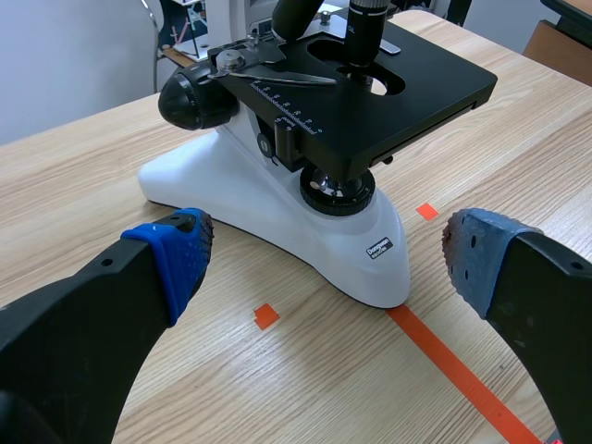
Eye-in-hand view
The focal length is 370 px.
Input: At which pixel can you see a dark objective, and how far away, in centimeters?
Output: 366,28, 22 cm
